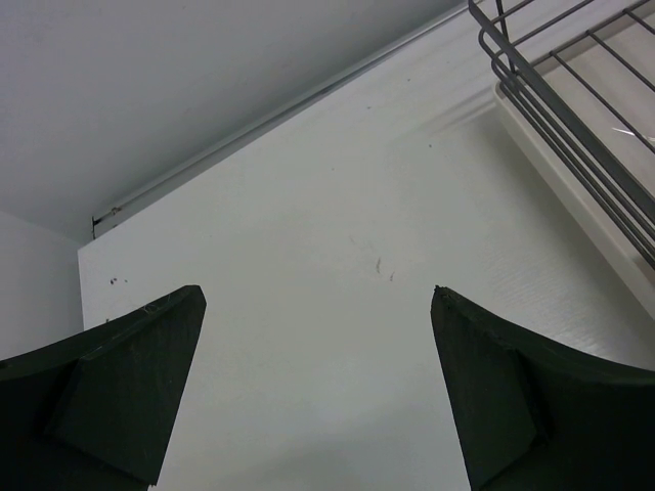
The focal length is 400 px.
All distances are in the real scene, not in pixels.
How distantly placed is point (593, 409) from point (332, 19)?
48.6 centimetres

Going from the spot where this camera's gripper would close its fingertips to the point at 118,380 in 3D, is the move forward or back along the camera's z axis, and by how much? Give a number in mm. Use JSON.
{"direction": "back", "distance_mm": 57}

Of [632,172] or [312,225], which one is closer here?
[632,172]

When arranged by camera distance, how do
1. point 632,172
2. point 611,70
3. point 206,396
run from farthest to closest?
point 206,396 > point 611,70 > point 632,172

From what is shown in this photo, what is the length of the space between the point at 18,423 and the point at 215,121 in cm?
50.1

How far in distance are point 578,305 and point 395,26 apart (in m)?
0.377

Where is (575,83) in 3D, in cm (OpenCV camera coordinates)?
(20.8, -13.9, 33.7)

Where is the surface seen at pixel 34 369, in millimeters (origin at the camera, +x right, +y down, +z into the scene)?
(-54, 23, 72)

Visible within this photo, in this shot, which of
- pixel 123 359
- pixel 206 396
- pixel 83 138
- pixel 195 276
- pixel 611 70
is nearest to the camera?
pixel 123 359

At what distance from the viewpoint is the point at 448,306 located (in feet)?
0.422

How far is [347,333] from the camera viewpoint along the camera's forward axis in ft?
1.173

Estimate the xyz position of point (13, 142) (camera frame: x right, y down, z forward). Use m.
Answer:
(-0.366, -0.119, 0.458)

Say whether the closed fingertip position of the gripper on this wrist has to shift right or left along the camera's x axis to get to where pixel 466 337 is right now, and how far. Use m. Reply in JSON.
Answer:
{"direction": "right", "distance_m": 0.044}

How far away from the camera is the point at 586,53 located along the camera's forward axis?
0.342m

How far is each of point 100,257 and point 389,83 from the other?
0.410 meters

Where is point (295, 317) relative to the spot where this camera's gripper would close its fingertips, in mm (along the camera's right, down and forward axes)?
(-28, 49, 232)

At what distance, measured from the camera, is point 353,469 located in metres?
0.318

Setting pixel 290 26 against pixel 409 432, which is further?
pixel 290 26

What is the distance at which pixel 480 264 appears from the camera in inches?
13.25

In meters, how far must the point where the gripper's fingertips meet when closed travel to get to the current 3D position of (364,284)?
0.222

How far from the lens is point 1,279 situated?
0.489 metres

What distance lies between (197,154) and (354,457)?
1.351 feet

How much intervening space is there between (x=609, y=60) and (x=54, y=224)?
69.5 centimetres

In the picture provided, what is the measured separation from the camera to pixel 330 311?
0.371 m

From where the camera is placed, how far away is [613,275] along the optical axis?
299mm

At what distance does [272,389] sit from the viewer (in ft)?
1.197

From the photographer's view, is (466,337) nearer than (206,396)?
Yes
